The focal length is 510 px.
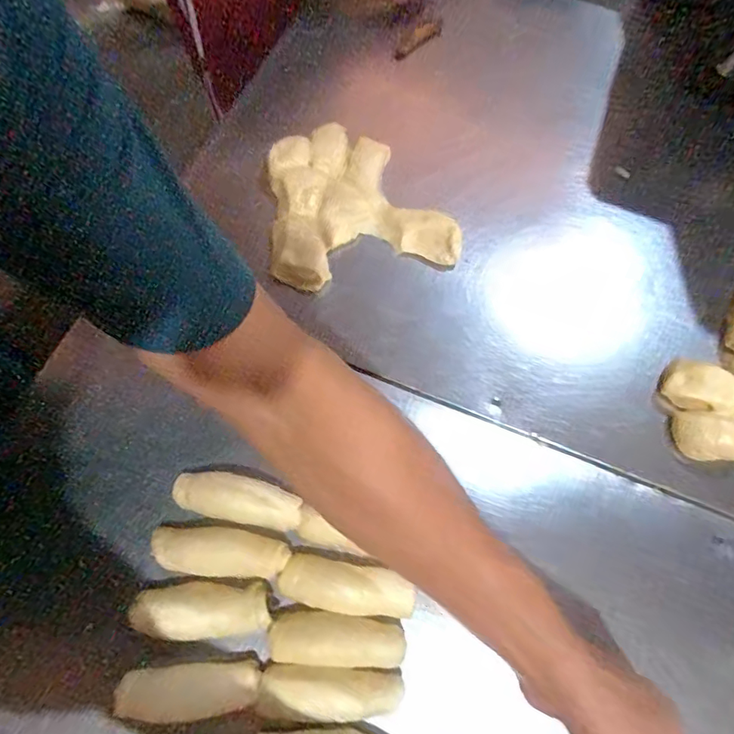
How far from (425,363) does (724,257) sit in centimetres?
68.2

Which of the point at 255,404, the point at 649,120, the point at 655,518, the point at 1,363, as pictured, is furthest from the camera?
the point at 649,120

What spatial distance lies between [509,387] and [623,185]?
584mm

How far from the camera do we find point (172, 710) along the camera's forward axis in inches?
14.50

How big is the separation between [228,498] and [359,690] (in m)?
0.17

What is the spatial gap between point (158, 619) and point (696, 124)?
2.872 ft

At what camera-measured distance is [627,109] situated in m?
0.75

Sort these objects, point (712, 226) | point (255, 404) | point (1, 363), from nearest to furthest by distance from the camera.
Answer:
point (255, 404), point (1, 363), point (712, 226)

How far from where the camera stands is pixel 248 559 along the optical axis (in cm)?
40.5

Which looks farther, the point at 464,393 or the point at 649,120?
the point at 649,120

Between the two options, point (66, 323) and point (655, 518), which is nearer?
point (66, 323)

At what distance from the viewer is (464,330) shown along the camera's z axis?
0.51 meters

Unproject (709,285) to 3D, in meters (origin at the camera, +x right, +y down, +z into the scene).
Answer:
(0.589, -0.140, 0.871)

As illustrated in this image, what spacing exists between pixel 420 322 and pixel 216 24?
1.904 feet

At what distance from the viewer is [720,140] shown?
707 millimetres

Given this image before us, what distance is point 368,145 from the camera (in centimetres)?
56.0

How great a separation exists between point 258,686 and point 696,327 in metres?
0.52

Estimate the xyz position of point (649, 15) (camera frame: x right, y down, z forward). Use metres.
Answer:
(0.350, -0.435, 0.627)

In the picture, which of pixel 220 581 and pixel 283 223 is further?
pixel 283 223

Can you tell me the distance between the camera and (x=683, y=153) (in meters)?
0.76

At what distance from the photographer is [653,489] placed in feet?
1.50

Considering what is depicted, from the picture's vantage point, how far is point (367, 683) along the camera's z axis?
1.230 ft

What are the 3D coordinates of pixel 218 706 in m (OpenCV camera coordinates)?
(-0.108, 0.246, 0.368)
